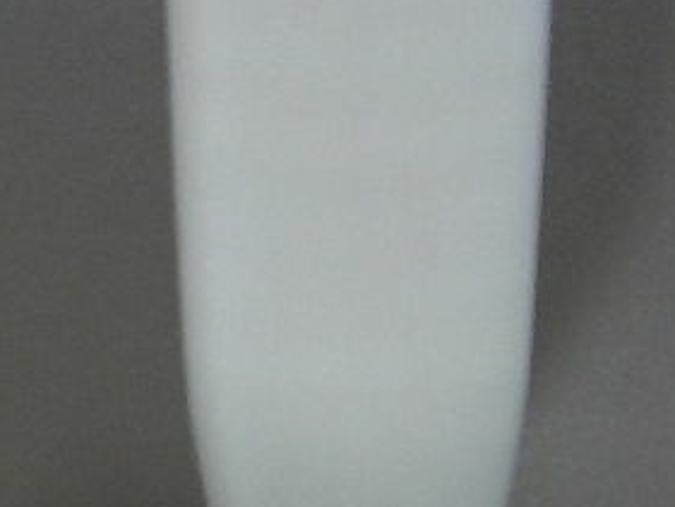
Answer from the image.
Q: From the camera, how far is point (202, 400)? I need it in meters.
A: approximately 0.126 m
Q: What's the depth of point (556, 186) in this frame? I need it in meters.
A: approximately 0.192 m
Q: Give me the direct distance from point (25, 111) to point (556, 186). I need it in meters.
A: approximately 0.090 m
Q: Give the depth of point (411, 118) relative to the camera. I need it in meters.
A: approximately 0.117 m
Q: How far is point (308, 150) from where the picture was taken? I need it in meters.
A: approximately 0.117 m
